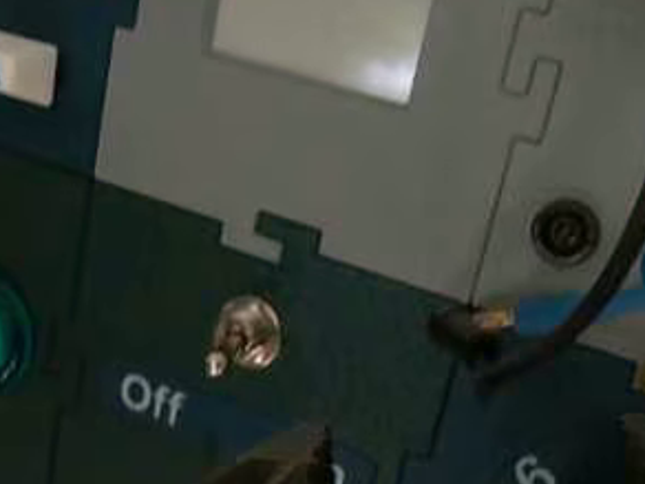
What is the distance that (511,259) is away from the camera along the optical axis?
197mm

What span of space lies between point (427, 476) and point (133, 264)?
0.292ft

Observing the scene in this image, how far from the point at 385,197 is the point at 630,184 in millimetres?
53

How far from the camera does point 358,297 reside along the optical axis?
213 millimetres

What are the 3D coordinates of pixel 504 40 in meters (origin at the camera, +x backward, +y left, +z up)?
(-0.191, -0.038, 0.041)

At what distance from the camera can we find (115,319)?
0.24 m

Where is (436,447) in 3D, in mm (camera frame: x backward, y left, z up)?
(-210, -26, -47)

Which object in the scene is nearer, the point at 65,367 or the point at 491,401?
the point at 491,401

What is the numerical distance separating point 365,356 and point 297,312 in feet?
0.06

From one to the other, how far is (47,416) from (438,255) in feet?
0.40

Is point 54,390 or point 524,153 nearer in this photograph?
point 524,153

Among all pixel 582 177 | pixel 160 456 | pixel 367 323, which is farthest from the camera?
pixel 160 456

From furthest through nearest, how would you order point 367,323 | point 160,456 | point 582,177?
point 160,456 > point 367,323 > point 582,177

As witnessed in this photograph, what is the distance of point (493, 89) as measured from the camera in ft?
0.64

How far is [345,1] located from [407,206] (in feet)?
0.15

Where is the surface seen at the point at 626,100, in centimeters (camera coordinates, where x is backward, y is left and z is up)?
(-18.2, -6.0, 2.8)

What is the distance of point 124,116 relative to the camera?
0.23 m

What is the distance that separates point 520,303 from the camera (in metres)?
0.20

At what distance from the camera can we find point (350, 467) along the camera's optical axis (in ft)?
0.72

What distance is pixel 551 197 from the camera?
0.19 metres

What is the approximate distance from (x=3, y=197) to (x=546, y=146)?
0.466ft

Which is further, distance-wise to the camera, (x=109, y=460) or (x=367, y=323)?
(x=109, y=460)

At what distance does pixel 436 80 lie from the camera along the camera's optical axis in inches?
7.82
